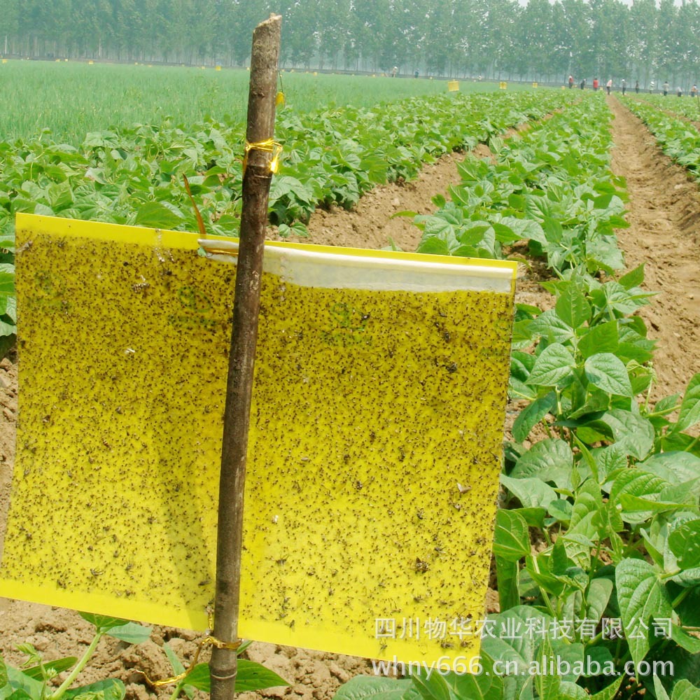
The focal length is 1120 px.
Can you tell how far the surface at (272, 456) is from the camera?
1: 347 mm 2: 669 mm 3: 180 mm
-> 2
distance from camera to the yellow wire tie at board corner at (194, 661)?
1: 659 mm 2: 3274 mm 3: 1124 mm 4: 1919 mm
-> 1
Measure how far the broad green leaf at (640, 603) and the white plastic strip on board at (369, 269) are from each other.
1: 131 mm 2: 253 mm
-> 2
Find the depth of the white plastic strip on board.
1: 644 mm 2: 1275 mm
-> 1
Let me know the depth of the broad green leaf at (640, 603).
1: 175 mm 2: 339 mm 3: 657 mm
-> 3
Depth estimate for the surface at (59, 343), please.
1: 4166 mm 2: 2280 mm 3: 683 mm 4: 1248 mm
-> 3
I need to know: is the surface at (134, 286) over 1300 mm from the camera?
1: No 2: Yes
-> 1
